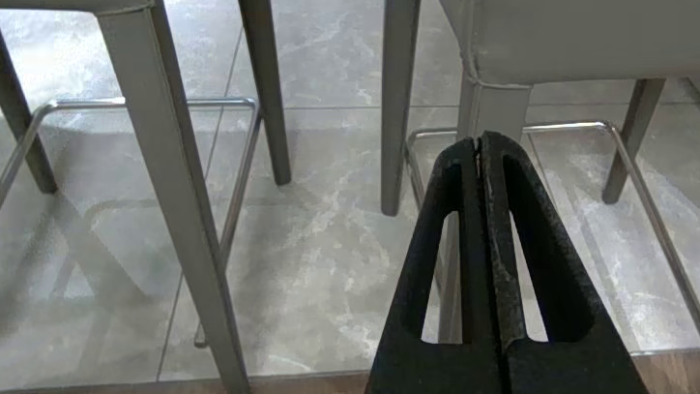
nearer the camera, the point at (335, 272) or the point at (88, 122):
the point at (335, 272)
the point at (659, 298) vs the point at (418, 148) nearer camera:
the point at (659, 298)
distance camera to the point at (2, 296):
96.0 centimeters
the point at (584, 21)-the point at (208, 372) closer to camera:
the point at (584, 21)
the point at (335, 272) to the point at (88, 122) dist:
61.7 centimeters
3D dist the point at (208, 372) to the point at (659, 298):
66.2 centimeters
